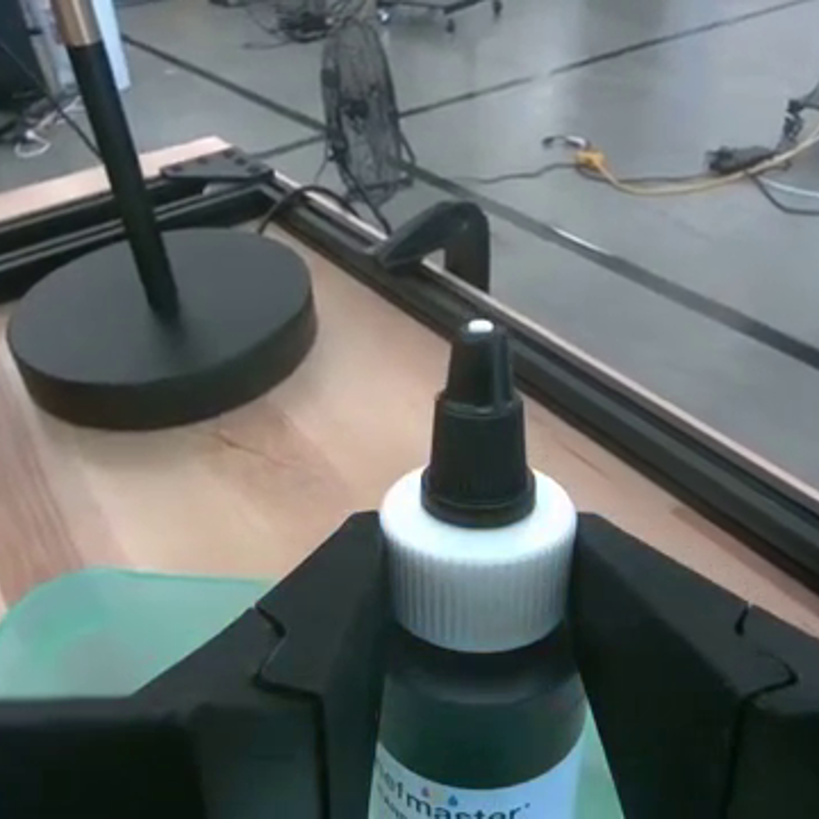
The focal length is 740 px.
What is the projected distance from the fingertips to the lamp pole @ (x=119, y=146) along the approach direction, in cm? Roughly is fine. 25
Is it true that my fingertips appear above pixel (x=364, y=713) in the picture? yes
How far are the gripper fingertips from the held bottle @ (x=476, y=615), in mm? 17
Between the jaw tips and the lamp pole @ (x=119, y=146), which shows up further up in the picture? the lamp pole @ (x=119, y=146)
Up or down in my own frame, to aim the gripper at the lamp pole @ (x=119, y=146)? up
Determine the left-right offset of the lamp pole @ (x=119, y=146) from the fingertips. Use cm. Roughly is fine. left 14
